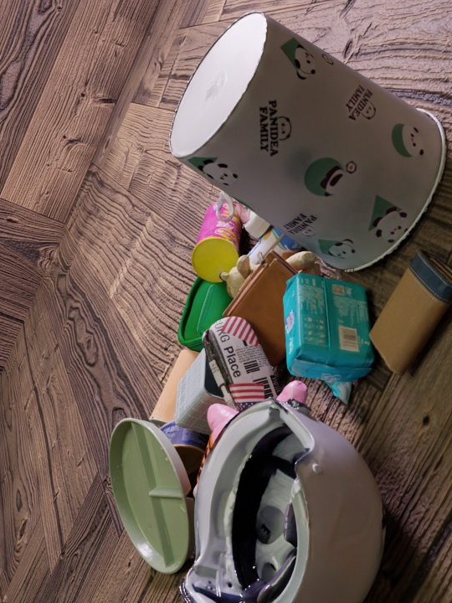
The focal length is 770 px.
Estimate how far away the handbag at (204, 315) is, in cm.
121.8
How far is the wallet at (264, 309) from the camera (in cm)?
102.1
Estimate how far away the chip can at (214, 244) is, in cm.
123.8
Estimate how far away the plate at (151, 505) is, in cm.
111.5
